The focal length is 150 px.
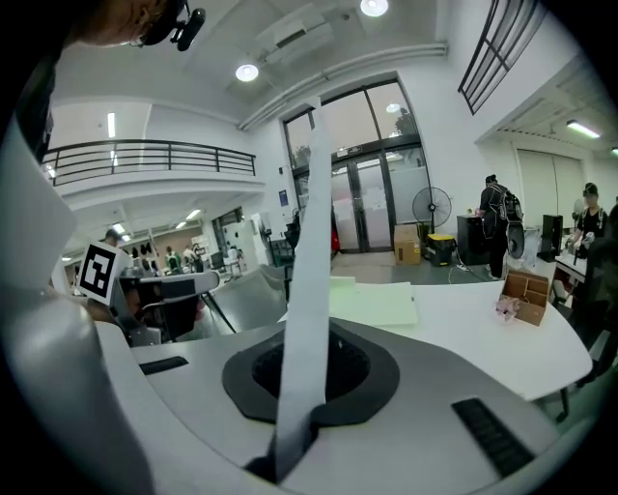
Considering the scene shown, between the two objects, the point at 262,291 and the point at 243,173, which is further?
the point at 243,173

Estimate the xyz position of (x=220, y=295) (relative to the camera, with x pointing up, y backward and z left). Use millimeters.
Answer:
(-1155, -2989, 2217)

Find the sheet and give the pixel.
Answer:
(314, 223)

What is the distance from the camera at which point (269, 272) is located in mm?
1530

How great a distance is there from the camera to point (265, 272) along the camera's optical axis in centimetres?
144.6

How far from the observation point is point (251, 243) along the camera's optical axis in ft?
14.82

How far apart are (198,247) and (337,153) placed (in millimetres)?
6002

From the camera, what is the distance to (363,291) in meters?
0.73

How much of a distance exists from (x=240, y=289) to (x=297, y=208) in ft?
8.56

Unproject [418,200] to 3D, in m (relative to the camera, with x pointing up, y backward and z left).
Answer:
(0.951, -2.622, -2.158)

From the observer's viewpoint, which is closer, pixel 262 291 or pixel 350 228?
pixel 262 291

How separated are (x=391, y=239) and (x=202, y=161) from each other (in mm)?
5134

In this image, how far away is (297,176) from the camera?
4.09 metres

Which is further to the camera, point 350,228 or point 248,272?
point 248,272

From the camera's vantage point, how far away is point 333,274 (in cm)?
283.0

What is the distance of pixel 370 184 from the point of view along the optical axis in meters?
3.26

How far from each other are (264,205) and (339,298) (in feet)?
14.56

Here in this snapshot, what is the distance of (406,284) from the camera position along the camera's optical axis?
66.9 cm
